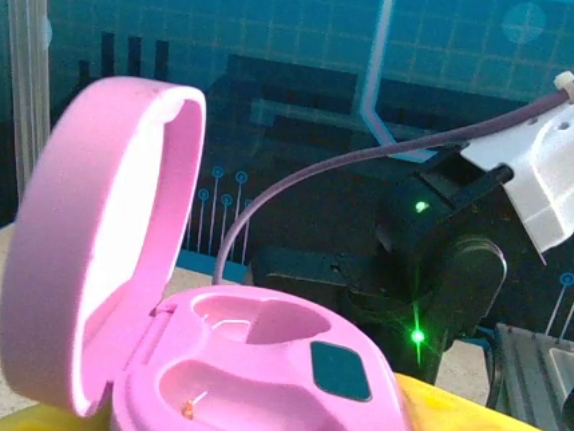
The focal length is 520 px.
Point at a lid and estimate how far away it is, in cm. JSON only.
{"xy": [109, 197], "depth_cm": 5.1}
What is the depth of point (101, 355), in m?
0.072
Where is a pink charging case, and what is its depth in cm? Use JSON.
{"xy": [260, 424], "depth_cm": 6.6}
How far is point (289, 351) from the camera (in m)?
0.076
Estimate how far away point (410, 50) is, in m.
0.622
